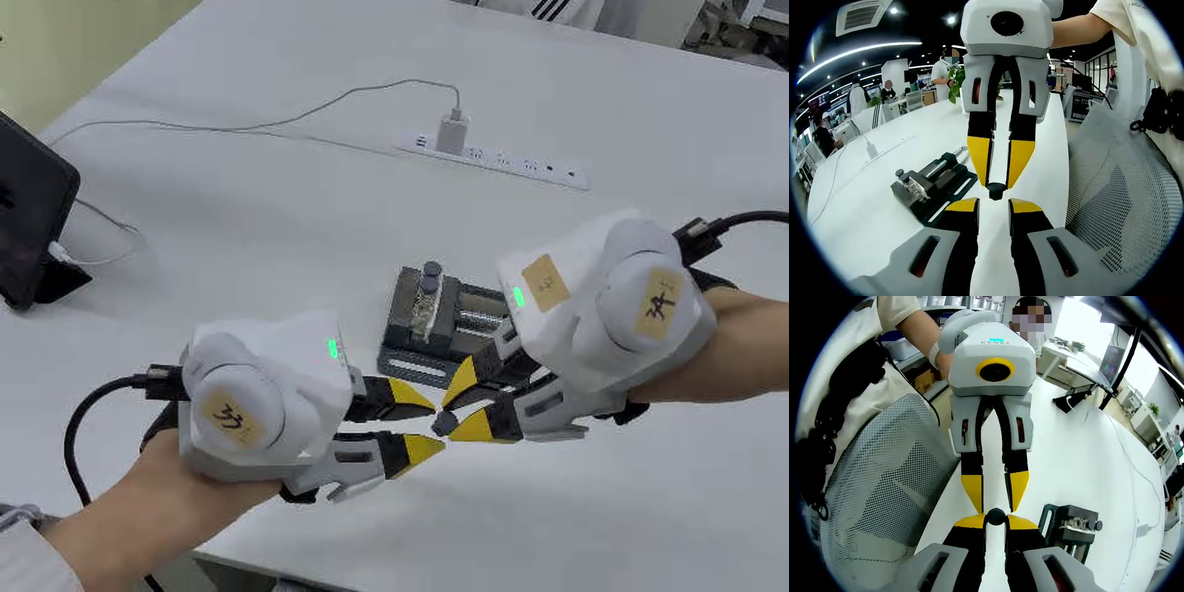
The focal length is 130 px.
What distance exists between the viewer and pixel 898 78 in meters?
3.776

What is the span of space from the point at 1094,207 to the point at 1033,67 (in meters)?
0.226

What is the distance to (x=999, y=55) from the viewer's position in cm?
10.2

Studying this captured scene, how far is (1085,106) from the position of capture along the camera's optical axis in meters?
2.115

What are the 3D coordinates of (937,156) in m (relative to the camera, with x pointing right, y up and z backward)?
(-0.153, -0.036, -0.350)

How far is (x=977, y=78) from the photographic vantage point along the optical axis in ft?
0.361

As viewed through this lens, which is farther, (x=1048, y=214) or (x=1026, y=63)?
(x=1048, y=214)

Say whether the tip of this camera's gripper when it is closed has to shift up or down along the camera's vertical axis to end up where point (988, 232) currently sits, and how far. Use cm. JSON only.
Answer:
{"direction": "down", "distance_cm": 7.1}

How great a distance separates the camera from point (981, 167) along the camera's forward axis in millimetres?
112

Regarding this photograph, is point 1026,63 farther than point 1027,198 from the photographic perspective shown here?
No

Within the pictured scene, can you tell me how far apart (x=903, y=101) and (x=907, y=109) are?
0.868 ft

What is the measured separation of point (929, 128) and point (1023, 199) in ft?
1.704

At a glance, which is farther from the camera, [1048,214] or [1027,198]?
[1027,198]

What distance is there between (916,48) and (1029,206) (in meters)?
6.019

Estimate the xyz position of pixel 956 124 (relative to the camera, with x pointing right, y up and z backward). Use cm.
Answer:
(-15.8, 9.0, -58.3)

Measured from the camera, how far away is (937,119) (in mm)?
680

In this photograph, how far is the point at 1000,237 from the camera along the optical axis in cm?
15.0

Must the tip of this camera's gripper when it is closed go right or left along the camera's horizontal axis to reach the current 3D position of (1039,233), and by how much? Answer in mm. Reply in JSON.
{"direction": "right", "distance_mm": 23}

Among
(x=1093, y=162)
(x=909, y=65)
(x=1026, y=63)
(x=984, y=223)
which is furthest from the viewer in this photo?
(x=909, y=65)

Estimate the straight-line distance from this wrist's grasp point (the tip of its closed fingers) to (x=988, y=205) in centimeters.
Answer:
10.1

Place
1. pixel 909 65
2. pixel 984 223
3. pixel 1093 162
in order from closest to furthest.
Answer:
pixel 984 223, pixel 1093 162, pixel 909 65

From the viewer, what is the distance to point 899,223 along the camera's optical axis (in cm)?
15.5

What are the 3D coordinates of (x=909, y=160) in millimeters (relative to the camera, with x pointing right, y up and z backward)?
(-246, -49, -335)

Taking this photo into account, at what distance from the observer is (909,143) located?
436 millimetres

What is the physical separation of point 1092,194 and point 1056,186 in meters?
0.080

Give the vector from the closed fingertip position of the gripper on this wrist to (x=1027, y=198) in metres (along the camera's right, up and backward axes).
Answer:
(0.062, -0.038, -0.097)

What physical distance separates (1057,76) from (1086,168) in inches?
211.35
